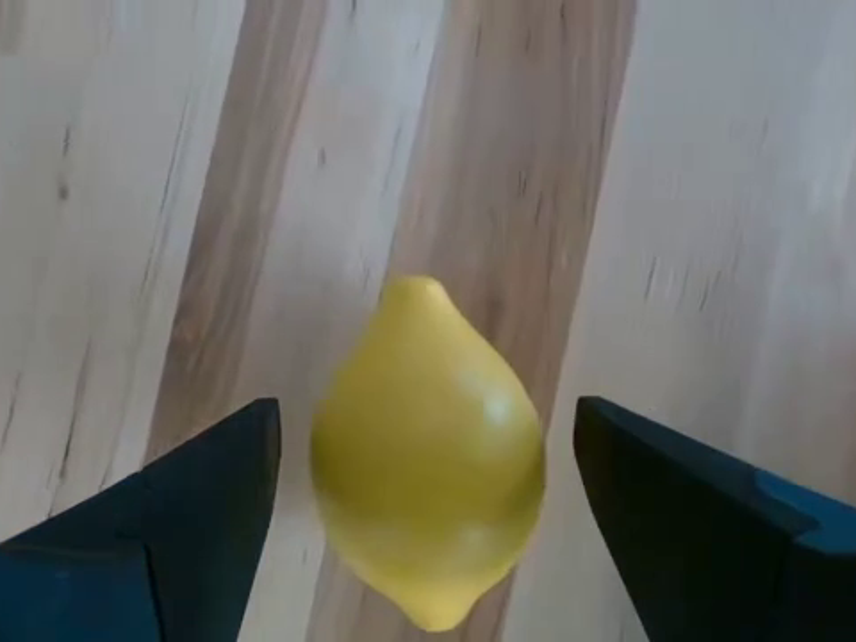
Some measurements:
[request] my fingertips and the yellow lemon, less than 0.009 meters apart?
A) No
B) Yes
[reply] A
